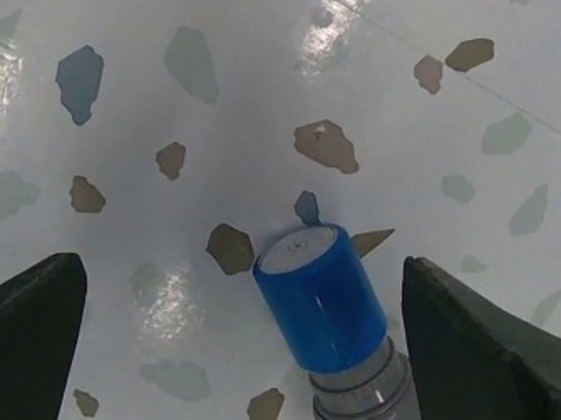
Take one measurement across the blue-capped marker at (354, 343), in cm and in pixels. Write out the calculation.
Actual size ≈ 2.4 cm
Endpoints: (302, 366), (386, 330)
Size in pixels = √((386 − 302)² + (366 − 330)²) = 91 px
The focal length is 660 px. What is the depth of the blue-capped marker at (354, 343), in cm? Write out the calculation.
Distance = focal length × actual size / size in pixels = 660 × 2.4 / 91 = 17.4 cm
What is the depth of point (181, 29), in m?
0.163
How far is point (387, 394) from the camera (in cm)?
17.3
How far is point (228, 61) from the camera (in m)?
0.167
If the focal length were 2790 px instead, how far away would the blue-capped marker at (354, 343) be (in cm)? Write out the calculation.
Distance = focal length × actual size / size in pixels = 2790 × 2.4 / 91 = 73.6 cm
